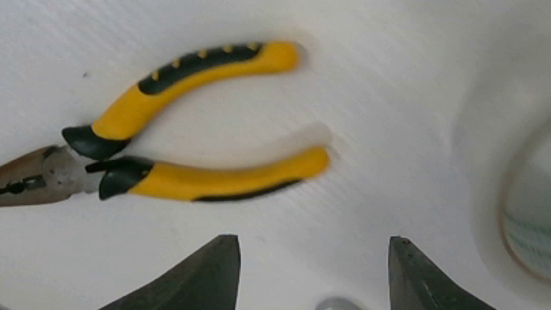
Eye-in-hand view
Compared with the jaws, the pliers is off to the left.
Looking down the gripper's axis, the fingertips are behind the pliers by 63 mm.
